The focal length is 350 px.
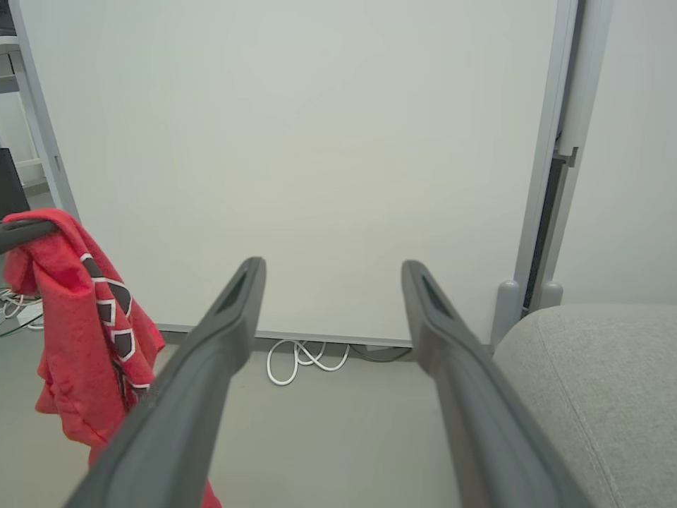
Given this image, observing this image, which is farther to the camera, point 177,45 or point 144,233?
point 144,233

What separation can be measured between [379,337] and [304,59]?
593 millimetres

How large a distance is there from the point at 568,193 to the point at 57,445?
108.6cm

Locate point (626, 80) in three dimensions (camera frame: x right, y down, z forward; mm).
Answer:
(458, -275, 528)

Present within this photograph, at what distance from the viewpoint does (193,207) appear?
0.737m

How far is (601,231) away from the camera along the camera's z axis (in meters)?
0.633

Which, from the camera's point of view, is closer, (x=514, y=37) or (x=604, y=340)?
(x=604, y=340)

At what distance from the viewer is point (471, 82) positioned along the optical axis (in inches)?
22.26

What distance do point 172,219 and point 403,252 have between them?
506 mm

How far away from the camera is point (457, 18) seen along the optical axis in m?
0.532

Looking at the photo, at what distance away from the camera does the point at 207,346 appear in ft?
0.243

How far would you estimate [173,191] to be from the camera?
728 mm

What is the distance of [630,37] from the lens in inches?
19.80

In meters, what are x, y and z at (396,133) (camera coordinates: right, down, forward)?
(0.103, -0.215, 0.617)

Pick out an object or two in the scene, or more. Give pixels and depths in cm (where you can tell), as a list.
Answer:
- seat (649,395): 28.0 cm
- hanging jersey (93,331)

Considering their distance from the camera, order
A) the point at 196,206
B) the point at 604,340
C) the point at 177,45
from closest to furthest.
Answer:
the point at 604,340, the point at 177,45, the point at 196,206

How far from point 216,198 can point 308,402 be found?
0.477m

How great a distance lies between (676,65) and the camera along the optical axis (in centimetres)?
50.6
